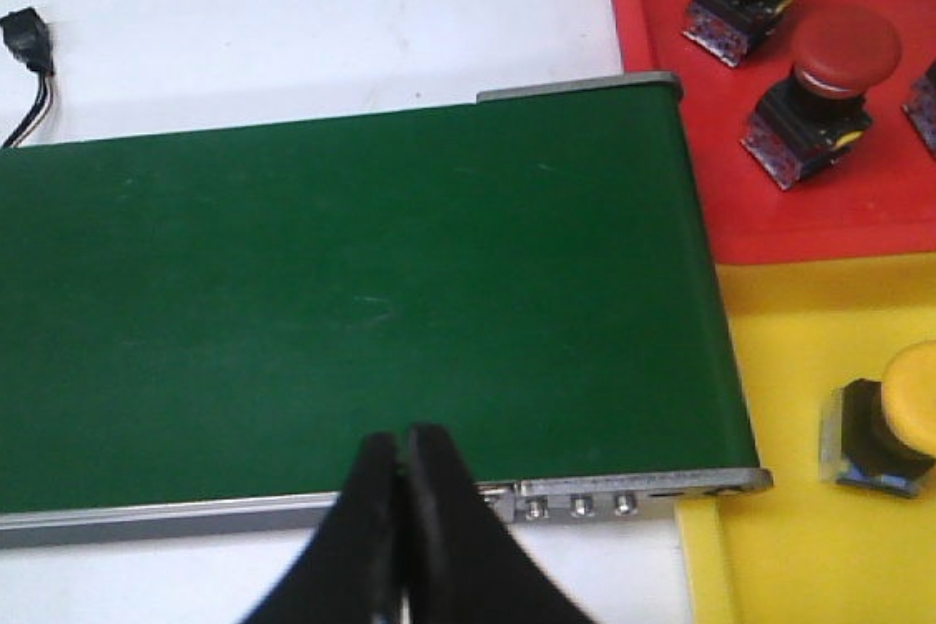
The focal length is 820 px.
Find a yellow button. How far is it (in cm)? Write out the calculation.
Location: (911, 399)
Endpoints: (908, 347), (908, 445)
Span in pixels = 445 - 347 = 98 px
Real span: about 3.1 cm
Distance = focal length * real span / span in pixels = 820 * 3.1 / 98 = 25.9 cm
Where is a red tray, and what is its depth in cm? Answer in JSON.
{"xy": [762, 211], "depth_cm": 36.7}
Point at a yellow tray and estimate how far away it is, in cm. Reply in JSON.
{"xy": [820, 458], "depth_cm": 31.8}
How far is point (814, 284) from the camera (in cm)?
33.3
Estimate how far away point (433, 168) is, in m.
0.317
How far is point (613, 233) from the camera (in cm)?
29.8
